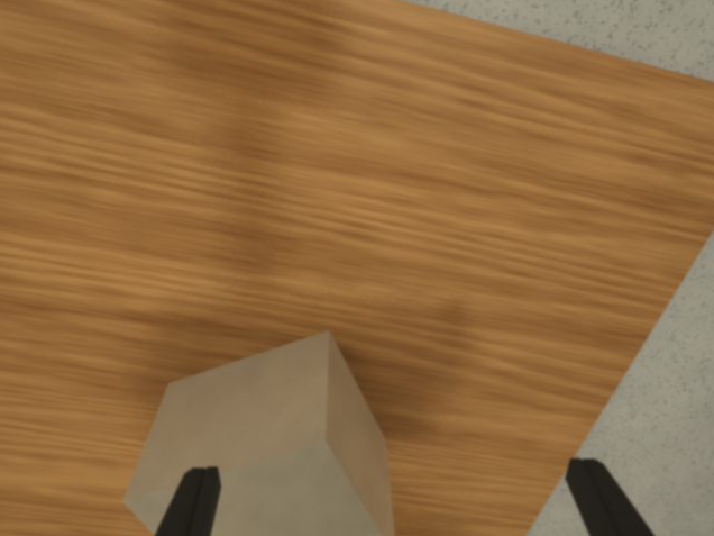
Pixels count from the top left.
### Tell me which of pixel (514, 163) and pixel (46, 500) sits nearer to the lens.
Pixel (514, 163)

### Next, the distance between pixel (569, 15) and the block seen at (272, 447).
Approximately 154 millimeters

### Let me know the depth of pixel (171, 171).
Approximately 178 millimeters

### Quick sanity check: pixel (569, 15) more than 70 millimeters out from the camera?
Yes

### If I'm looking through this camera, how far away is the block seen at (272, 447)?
Approximately 170 millimeters

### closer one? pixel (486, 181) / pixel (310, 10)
Pixel (310, 10)

